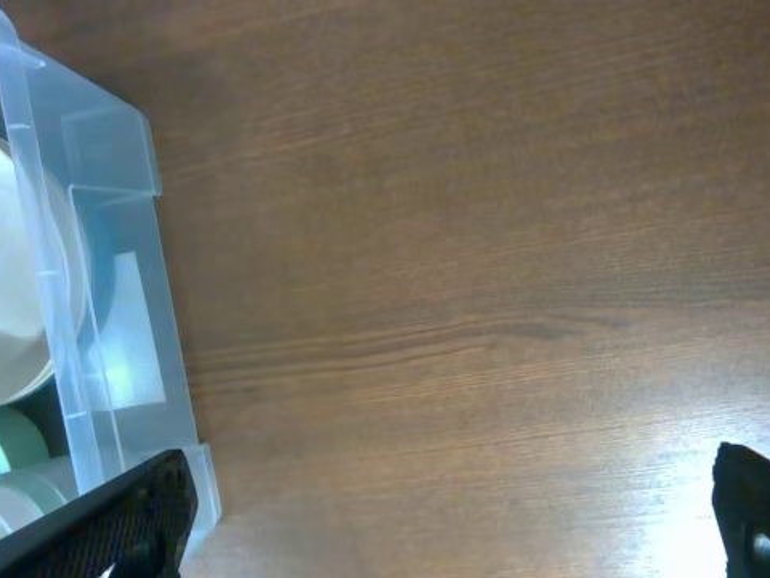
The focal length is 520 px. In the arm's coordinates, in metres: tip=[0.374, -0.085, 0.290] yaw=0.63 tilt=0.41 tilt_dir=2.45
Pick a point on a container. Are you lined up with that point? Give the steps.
Container: pixel (8, 93)
Where the gripper would land: (484, 321)
Offset right in the picture ≈ -0.257 m
Offset up in the picture ≈ 0.133 m
Picture right, in the arm's axes = (cos(yaw), sin(yaw)) = (cos(0.63), sin(0.63)) = (0.808, 0.589)
Picture up, in the arm's axes = (-sin(yaw), cos(yaw)) = (-0.589, 0.808)
Move = offset right × picture right + offset up × picture up = -0.257 × (0.808, 0.589) + 0.133 × (-0.589, 0.808) = (-0.286, -0.044) m
New position = tip + move = (0.374, -0.085) + (-0.286, -0.044) = (0.088, -0.129) m
Distance to move = √((-0.286)² + (-0.044)²) = 0.289 m
Lined up (within 0.02 m)? 0.289 ≥ 0.02, so no
